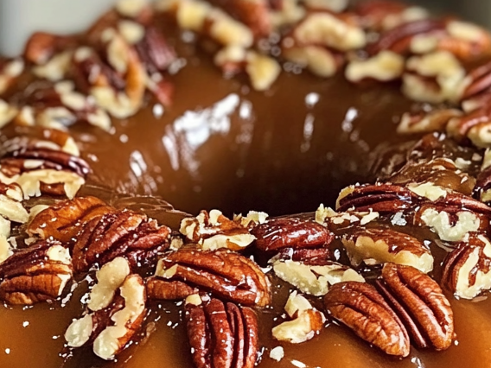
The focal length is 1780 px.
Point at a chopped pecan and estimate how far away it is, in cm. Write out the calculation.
Location: (210, 276)
Edge pixels: (155, 271), (268, 282)
Size in pixels = √((268 − 155)² + (282 − 271)²) = 114 px
Physical size ≈ 3.1 cm
Depth = focal length × physical size / size in pixels = 1780 × 3.1 / 114 = 48.4 cm
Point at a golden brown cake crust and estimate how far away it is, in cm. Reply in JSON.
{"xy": [391, 310], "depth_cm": 48.0}
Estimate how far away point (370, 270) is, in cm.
50.1
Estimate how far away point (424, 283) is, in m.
0.486
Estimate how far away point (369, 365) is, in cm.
47.5
